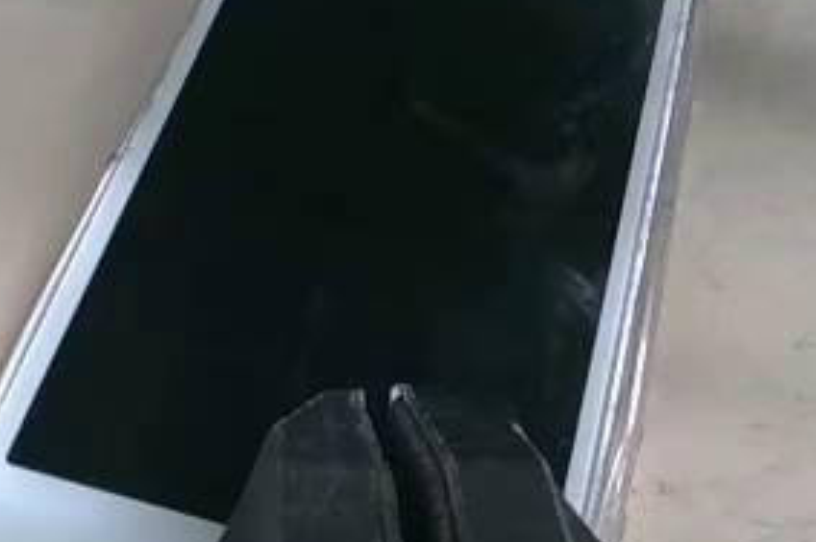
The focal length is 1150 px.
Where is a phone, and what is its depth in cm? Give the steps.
Location: (387, 174)
Edges: (109, 174), (630, 452)
Apparent size = sqrt((630 - 109)^2 + (452 - 174)^2) = 591 px
Physical size: about 6.3 cm
Depth = focal length * physical size / apparent size = 1150 * 6.3 / 591 = 12.3 cm
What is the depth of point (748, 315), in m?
0.122
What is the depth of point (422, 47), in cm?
13.5
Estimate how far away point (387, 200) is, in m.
0.123
